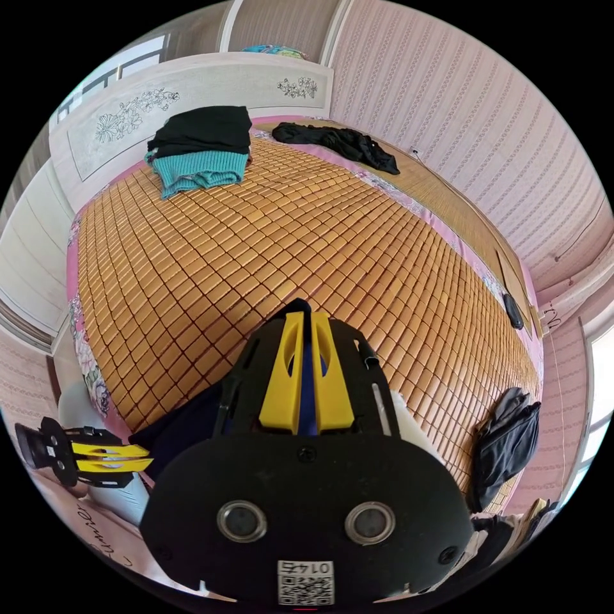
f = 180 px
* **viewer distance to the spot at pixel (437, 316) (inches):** 12.4
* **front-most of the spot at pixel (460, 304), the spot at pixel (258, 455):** spot at pixel (258, 455)
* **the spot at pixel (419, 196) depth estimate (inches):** 22.5
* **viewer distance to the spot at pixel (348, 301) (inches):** 11.5
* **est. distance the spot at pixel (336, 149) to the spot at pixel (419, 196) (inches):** 16.1
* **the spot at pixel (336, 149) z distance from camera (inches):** 23.4
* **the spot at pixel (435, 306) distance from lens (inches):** 12.8
